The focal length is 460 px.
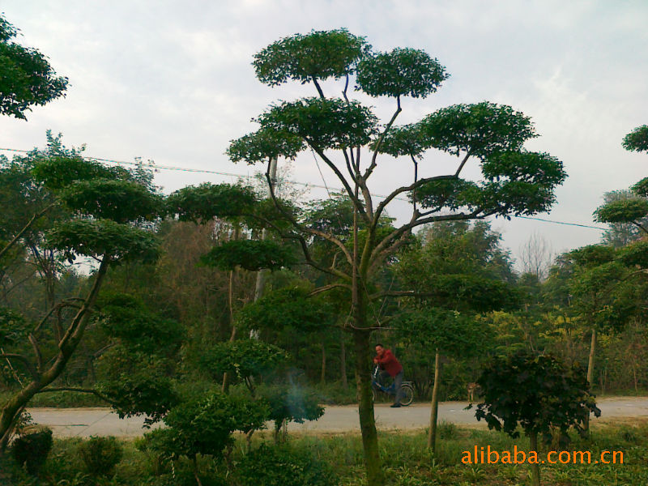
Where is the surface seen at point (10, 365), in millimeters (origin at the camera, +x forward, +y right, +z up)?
(7109, -4819, -1884)

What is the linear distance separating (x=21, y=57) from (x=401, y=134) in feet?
14.3

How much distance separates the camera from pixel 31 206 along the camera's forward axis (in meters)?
9.98

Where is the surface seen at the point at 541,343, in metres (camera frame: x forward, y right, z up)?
(14.01, 6.58, -3.03)

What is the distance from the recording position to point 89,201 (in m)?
4.31

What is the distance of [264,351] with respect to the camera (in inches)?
179

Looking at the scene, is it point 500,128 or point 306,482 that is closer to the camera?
point 306,482

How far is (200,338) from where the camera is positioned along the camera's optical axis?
1172 centimetres

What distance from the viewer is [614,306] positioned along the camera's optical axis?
23.9ft

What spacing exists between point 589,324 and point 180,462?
21.7 feet

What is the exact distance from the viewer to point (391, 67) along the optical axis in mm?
4938

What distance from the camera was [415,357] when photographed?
11.4m

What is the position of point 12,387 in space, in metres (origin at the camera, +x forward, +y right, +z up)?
(10.61, -7.14, -3.31)

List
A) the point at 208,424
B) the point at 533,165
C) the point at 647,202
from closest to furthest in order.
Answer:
the point at 208,424
the point at 533,165
the point at 647,202

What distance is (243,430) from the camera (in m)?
4.03

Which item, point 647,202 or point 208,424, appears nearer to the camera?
point 208,424

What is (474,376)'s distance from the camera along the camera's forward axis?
11.8 metres

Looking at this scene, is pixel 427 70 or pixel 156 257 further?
pixel 427 70

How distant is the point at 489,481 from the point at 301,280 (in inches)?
286

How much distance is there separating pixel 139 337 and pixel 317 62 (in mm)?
3440

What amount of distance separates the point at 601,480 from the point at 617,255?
3672 mm

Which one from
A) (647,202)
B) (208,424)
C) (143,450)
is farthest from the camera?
(647,202)

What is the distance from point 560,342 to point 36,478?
13.2 meters
